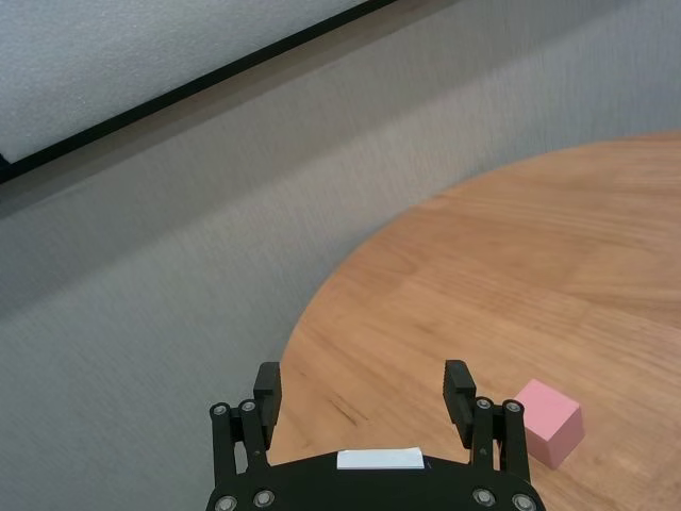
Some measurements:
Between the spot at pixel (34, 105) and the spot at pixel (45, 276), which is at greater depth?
The spot at pixel (45, 276)
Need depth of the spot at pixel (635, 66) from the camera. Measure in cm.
61.1 cm
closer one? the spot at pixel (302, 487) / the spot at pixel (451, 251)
The spot at pixel (302, 487)
